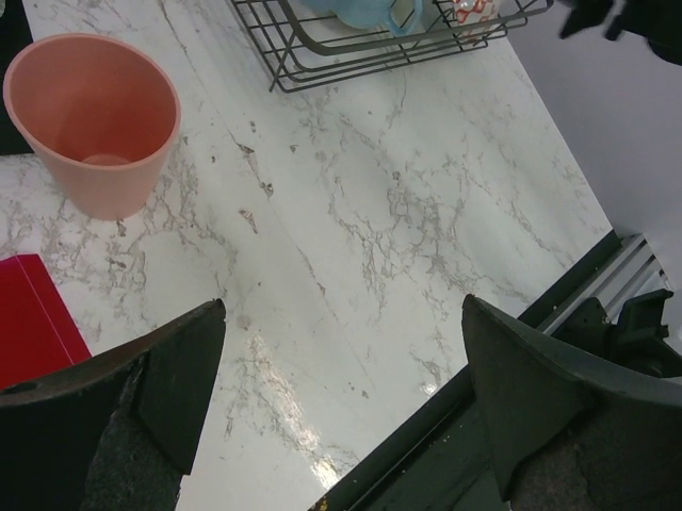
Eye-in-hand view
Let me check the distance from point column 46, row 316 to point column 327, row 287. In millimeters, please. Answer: ~230 mm
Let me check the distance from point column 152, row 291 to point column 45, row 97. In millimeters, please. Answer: ~156 mm
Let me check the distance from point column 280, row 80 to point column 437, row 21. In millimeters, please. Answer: ~285 mm
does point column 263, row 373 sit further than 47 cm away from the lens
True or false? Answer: False.
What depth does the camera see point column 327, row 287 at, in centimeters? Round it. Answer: I'd say 42 cm.
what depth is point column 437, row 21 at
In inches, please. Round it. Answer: 23 in, roughly.
